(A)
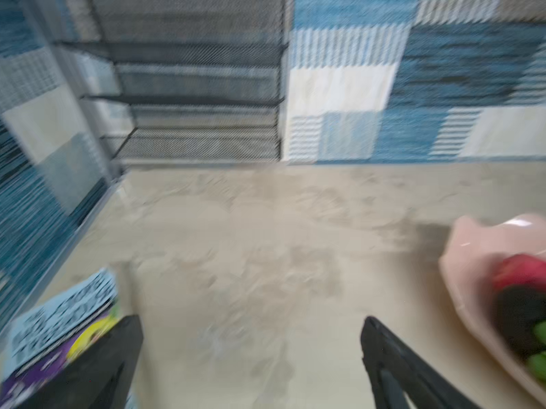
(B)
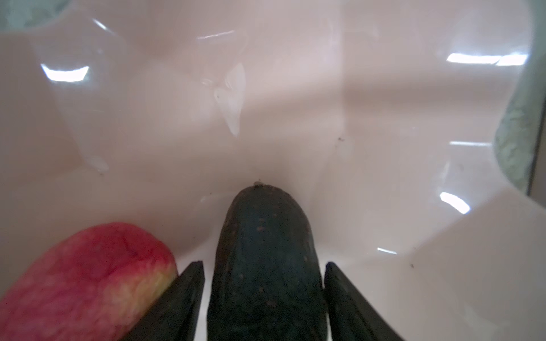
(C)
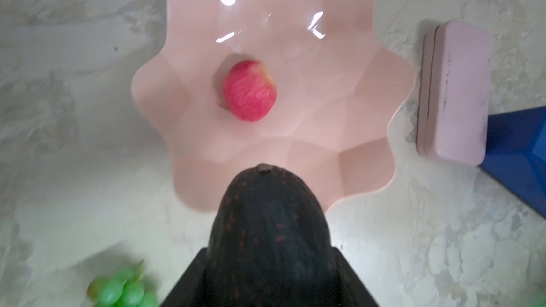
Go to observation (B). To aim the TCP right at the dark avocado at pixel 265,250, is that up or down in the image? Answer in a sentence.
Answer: In the camera picture, the jaws need to travel toward the dark avocado at pixel 265,250 by going up.
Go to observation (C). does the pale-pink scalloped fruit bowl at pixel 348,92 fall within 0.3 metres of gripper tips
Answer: Yes
